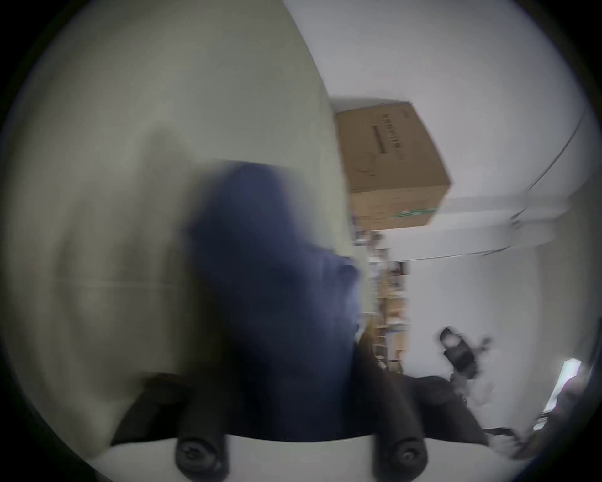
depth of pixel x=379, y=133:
75.4 centimeters
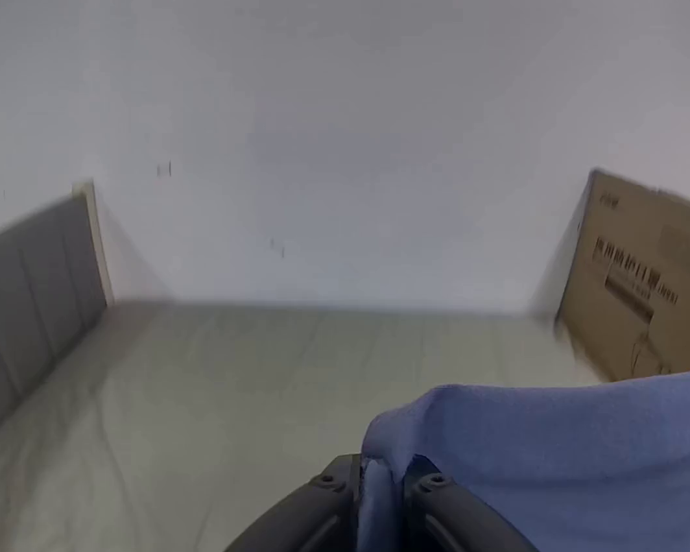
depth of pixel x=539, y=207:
98.6 centimeters
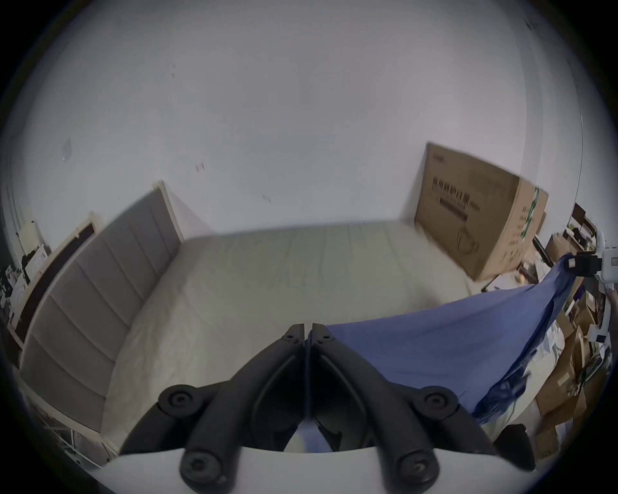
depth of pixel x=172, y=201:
85.5 centimeters
